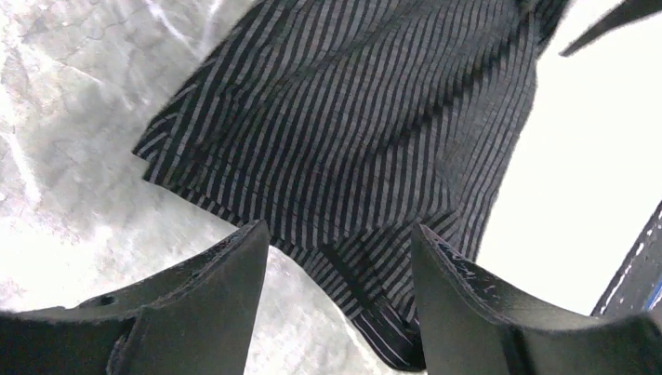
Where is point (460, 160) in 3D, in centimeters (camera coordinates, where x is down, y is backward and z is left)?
(-1.5, -21.6, -7.1)

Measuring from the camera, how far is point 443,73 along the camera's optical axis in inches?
8.42

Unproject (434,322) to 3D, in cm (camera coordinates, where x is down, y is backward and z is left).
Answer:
(3.5, -10.2, -2.7)

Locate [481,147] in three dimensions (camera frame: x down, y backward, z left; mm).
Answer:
(-22, -220, -84)

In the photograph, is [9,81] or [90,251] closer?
[9,81]

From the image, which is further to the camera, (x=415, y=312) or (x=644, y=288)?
(x=644, y=288)

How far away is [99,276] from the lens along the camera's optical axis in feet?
0.568

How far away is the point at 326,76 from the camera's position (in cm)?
18.9

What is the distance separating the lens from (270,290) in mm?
206

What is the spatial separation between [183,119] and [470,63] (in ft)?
0.504

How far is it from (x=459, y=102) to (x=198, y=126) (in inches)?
5.22

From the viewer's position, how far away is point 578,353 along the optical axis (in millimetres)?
42

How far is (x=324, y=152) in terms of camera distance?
0.194 metres

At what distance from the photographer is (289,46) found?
0.177m

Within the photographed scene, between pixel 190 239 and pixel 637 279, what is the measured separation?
394 millimetres

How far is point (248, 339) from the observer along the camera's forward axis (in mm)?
127

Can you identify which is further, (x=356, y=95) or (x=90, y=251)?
(x=356, y=95)

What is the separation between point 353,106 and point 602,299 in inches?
11.83

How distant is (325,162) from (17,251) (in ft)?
0.422

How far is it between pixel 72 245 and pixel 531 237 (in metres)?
0.276

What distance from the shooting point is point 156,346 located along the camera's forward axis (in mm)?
69

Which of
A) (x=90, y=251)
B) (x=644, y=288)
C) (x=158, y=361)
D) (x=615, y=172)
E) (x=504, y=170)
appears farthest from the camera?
(x=644, y=288)

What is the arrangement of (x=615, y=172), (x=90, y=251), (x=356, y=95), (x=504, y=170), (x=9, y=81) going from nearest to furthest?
(x=9, y=81), (x=90, y=251), (x=356, y=95), (x=504, y=170), (x=615, y=172)
